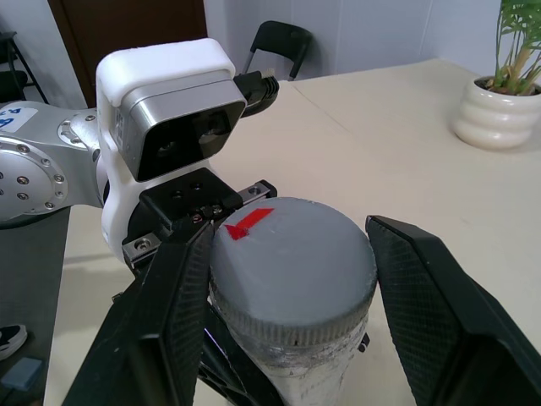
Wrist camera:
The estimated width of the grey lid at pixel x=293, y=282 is 4 centimetres.
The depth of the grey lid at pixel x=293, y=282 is 8 centimetres.
